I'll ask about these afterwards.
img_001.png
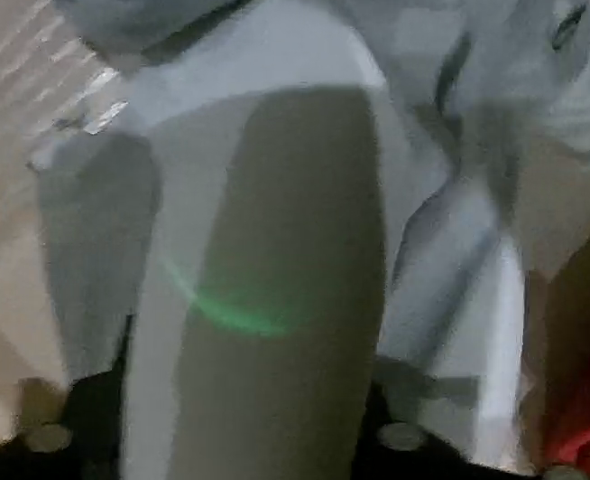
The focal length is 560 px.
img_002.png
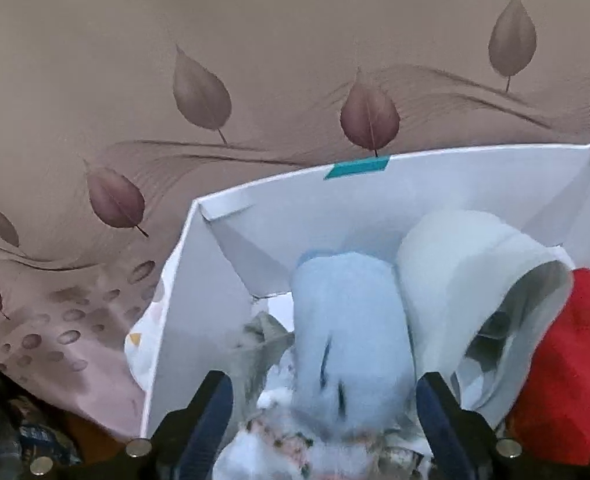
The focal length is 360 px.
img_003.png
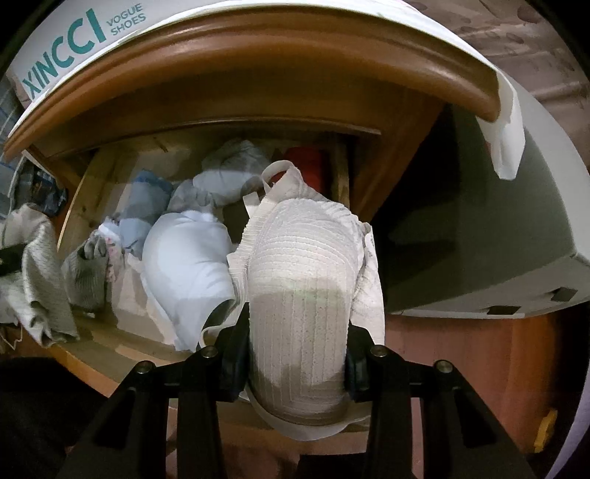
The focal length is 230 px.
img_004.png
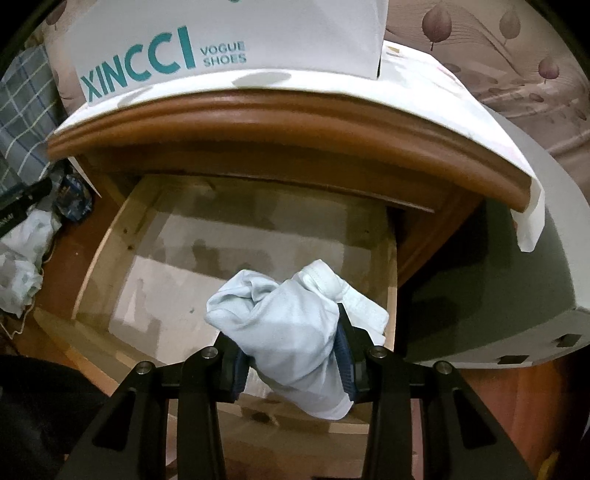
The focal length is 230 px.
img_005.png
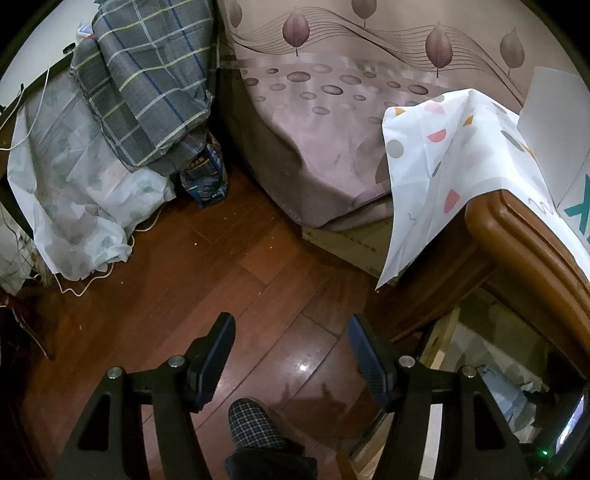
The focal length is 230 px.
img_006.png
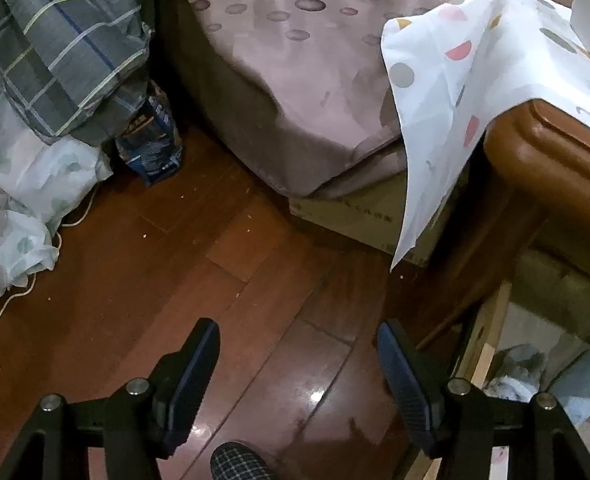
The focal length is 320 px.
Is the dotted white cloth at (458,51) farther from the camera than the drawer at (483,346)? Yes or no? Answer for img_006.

Yes.

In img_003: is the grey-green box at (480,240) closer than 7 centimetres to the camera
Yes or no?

No.

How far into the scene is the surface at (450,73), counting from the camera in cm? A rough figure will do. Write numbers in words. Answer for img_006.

Thirty-one centimetres.

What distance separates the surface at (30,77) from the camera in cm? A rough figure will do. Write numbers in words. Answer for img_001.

Twelve centimetres.

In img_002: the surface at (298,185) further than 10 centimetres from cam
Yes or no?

Yes.

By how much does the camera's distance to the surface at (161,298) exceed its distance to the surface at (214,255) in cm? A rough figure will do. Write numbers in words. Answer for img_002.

Fifteen centimetres.

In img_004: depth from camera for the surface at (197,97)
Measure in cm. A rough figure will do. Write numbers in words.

Nine centimetres.

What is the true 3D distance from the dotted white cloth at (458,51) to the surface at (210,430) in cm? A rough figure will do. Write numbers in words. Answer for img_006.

Sixty-seven centimetres.

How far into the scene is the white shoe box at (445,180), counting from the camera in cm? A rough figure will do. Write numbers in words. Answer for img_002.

Twenty-two centimetres.

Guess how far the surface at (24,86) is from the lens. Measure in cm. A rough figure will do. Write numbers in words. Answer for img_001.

Twelve centimetres.

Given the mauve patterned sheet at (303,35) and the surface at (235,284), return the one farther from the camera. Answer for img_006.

The surface at (235,284).

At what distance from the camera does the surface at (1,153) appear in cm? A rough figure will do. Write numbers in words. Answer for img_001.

Twelve centimetres.

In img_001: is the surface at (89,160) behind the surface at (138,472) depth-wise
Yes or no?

Yes.

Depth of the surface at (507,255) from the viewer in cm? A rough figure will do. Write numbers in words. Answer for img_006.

Seventeen centimetres.

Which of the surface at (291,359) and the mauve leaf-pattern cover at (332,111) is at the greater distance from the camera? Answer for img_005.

The surface at (291,359).

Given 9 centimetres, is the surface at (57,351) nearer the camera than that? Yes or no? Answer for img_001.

No.

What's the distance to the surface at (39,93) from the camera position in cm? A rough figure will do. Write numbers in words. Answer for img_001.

Twelve centimetres.

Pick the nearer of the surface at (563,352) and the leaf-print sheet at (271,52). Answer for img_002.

The surface at (563,352).

